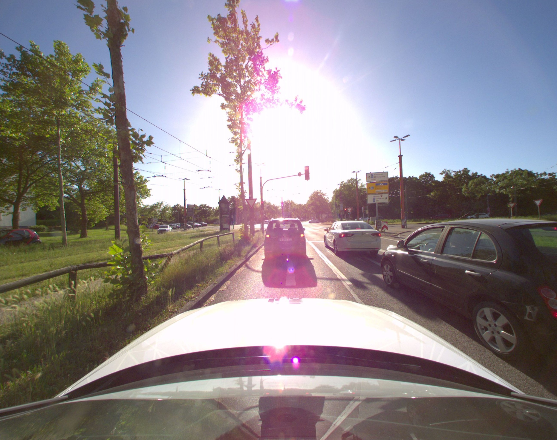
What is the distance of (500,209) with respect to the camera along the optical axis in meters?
54.1

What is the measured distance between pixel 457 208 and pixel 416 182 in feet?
43.0

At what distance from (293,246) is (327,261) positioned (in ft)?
4.63

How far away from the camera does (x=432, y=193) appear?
61035mm

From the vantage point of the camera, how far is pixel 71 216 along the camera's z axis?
35.1 m

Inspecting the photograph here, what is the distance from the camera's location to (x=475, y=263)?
2.70 m

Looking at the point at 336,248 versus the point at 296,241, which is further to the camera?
the point at 336,248

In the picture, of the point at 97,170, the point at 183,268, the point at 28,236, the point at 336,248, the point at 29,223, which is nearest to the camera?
the point at 183,268

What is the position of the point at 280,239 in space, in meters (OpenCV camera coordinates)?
(-0.06, 0.81, 8.18)

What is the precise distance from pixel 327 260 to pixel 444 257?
476 cm

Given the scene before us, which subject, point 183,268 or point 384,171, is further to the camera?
point 384,171

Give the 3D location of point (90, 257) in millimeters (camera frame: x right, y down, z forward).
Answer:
(-8060, 1586, 8759)

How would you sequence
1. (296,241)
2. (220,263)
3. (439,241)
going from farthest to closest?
1. (296,241)
2. (220,263)
3. (439,241)

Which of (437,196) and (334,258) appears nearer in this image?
(334,258)

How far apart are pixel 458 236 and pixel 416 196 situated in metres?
67.1

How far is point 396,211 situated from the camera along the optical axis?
6461cm

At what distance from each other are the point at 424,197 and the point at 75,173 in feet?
244

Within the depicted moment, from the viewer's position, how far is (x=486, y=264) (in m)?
2.49

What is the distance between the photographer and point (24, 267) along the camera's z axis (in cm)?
685

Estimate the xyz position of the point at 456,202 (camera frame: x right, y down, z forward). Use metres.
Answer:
(48.41, -4.31, 57.82)

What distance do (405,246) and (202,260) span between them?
17.3 ft

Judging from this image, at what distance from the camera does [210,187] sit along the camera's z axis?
877 inches

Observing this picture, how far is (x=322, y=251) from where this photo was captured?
1002cm
